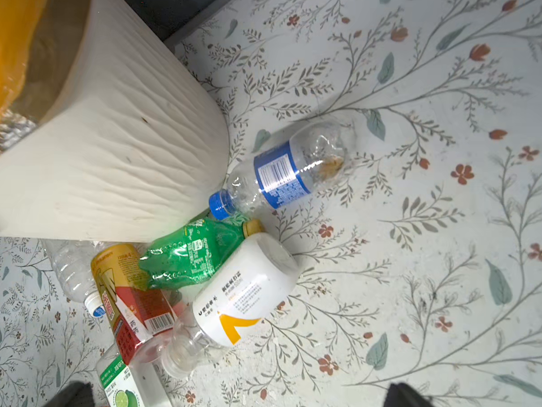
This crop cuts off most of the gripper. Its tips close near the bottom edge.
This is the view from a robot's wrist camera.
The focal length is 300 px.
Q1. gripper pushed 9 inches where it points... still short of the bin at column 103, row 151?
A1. no

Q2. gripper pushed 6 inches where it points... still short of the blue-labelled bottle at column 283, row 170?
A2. yes

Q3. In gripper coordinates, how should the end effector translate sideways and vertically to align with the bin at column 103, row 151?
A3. The gripper should go 10.2 centimeters to the left and 3.1 centimeters up.

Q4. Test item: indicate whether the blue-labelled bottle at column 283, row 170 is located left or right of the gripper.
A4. Hmm, right.

